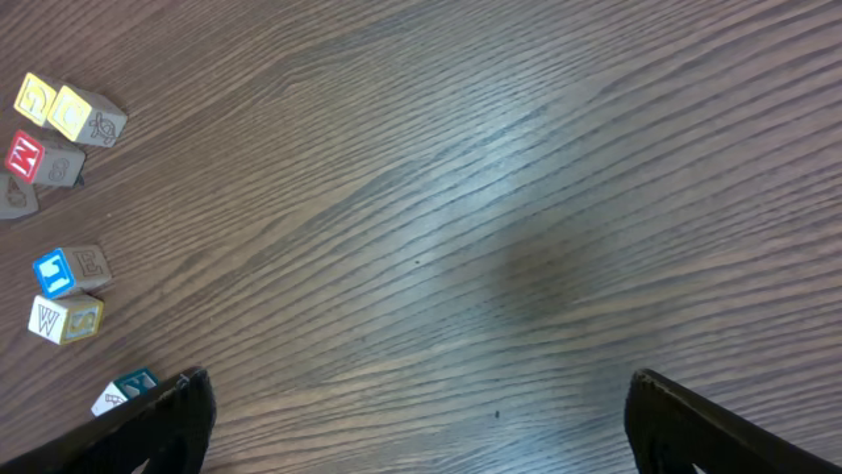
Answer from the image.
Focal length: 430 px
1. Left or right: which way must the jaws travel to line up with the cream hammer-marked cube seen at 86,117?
left
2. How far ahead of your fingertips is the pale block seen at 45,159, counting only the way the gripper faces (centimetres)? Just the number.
22.9
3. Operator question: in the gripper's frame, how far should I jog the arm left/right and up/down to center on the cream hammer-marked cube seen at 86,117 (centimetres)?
23.3 left, 2.3 up
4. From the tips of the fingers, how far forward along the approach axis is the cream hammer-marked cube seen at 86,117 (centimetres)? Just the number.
22.9
